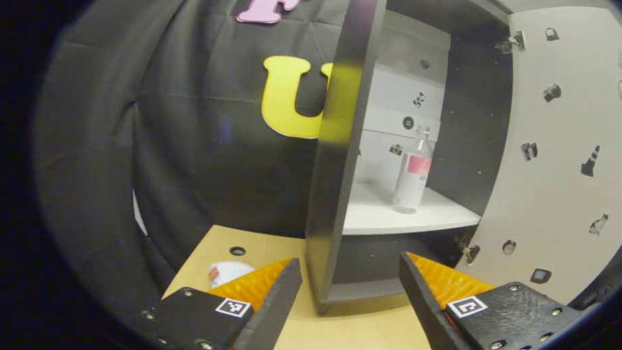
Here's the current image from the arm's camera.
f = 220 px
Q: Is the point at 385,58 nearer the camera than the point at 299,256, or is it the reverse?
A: The point at 385,58
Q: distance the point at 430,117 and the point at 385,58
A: 26.0 centimetres
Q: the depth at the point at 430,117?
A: 58.1 centimetres
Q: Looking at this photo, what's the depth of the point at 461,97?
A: 47.7 centimetres
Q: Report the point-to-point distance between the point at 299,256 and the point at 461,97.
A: 81.7 centimetres
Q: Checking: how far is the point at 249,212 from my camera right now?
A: 83.8 centimetres
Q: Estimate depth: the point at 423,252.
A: 55.7 centimetres
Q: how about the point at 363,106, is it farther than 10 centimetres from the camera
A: Yes
